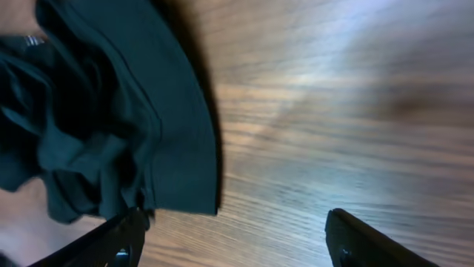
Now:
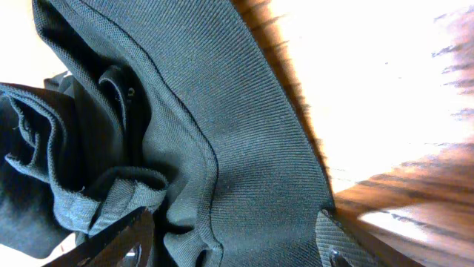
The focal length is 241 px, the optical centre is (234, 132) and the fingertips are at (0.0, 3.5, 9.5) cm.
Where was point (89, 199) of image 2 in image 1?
[79, 141]
